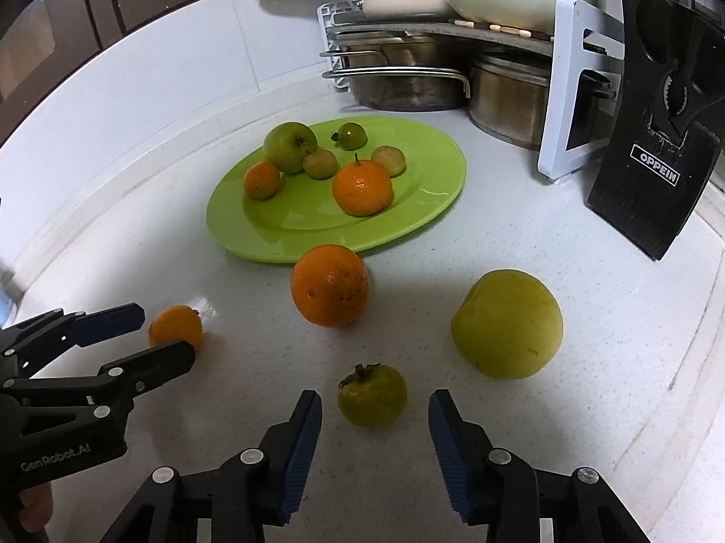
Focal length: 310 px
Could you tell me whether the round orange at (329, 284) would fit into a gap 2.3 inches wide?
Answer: Yes
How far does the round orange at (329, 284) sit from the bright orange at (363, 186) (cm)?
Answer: 8.5
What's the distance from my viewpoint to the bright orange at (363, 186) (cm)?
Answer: 19.2
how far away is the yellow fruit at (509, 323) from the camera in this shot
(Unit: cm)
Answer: 11.3
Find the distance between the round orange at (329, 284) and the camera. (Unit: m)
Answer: 0.146
